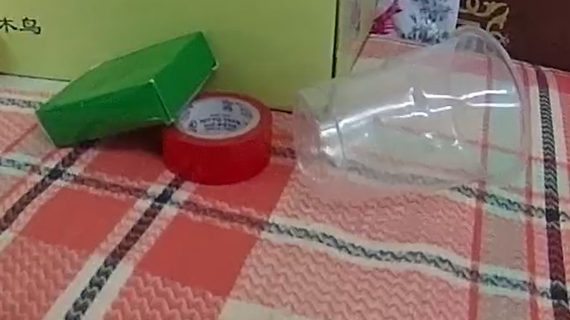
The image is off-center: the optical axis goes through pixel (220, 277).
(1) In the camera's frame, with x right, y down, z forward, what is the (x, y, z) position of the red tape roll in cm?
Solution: -0.5, -4.1, 23.8
